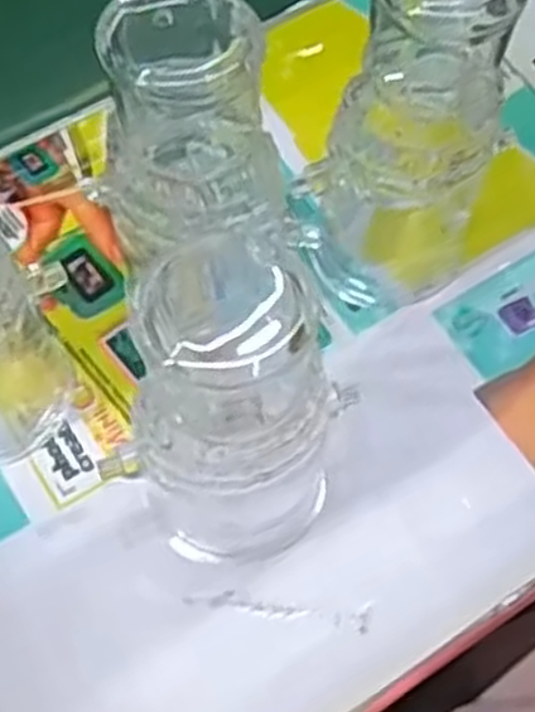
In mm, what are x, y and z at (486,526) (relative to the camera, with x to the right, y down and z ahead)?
(99, 77, 420)

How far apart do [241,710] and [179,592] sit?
5.6cm

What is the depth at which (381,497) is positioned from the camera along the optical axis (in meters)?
0.424

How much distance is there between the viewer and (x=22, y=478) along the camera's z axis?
1.408ft

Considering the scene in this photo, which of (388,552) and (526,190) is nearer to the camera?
(388,552)

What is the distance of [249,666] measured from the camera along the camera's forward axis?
0.398 meters

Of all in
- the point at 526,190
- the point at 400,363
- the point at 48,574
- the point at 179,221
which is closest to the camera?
the point at 179,221

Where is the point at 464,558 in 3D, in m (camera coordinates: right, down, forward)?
(0.088, 0.091, 0.414)

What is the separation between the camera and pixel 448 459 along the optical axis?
43.4cm

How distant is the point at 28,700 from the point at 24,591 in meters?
0.045

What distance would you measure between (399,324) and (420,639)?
5.93 inches

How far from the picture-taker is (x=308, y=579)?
1.333ft

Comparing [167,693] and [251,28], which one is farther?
[167,693]

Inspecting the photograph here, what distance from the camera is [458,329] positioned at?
0.461 metres

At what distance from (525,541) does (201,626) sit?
14.9cm

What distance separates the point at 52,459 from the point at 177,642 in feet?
0.331

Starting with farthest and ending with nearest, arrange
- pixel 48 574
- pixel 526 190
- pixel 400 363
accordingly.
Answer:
1. pixel 526 190
2. pixel 400 363
3. pixel 48 574

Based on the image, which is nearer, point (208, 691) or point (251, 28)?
point (251, 28)

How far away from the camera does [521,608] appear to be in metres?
0.405

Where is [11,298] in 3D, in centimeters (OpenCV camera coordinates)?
(-9.5, -2.1, 35.7)

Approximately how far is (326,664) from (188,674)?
0.193 feet

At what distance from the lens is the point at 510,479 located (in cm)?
42.9

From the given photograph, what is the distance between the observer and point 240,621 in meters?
0.402
